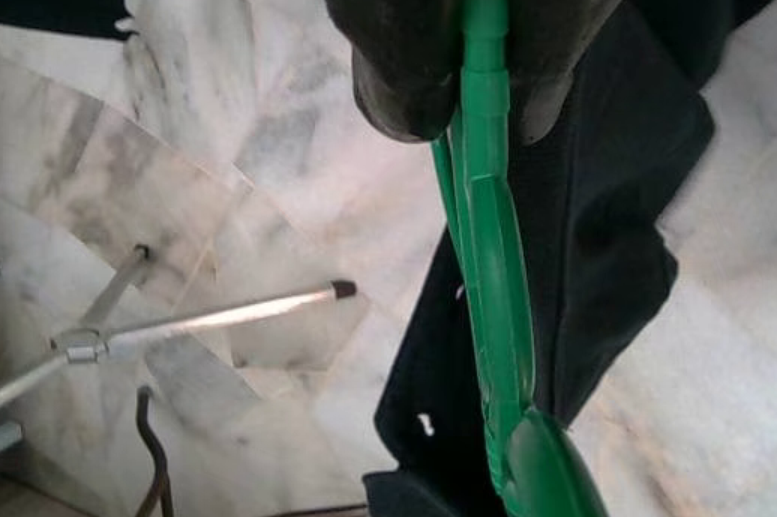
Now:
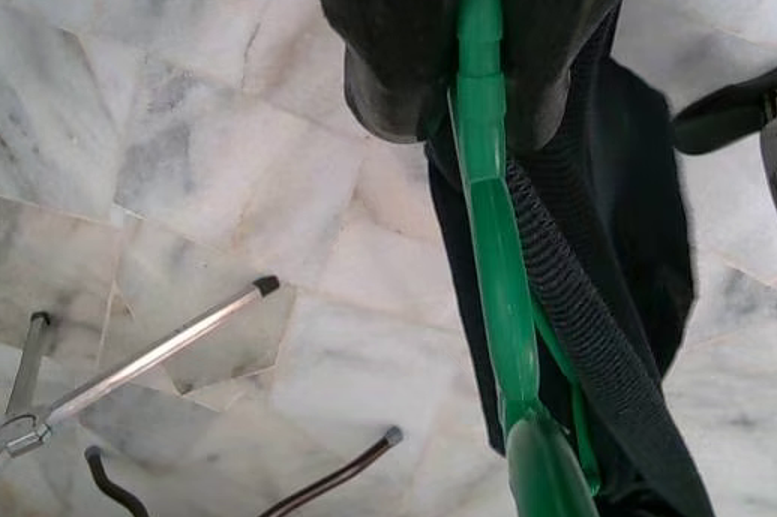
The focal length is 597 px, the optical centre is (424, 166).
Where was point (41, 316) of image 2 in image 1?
[142, 249]
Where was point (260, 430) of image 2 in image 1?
[293, 432]
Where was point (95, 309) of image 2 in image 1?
[187, 258]
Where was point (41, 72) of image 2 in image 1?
[211, 29]
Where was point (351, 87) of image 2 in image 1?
on the gripper
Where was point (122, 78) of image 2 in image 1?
[276, 51]
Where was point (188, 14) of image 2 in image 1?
hidden
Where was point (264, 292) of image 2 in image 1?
[339, 296]
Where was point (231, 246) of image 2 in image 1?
[323, 239]
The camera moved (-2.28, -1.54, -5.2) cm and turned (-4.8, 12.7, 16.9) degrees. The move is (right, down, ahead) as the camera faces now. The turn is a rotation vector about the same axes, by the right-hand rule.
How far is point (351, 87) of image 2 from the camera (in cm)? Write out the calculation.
Same point in image 1: it moves with the camera, so can't triangulate
Depth by eye ≈ 8.4 cm
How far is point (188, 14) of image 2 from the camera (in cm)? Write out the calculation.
Same point in image 1: hidden, so can't triangulate
Depth by eye ≈ 81.8 cm
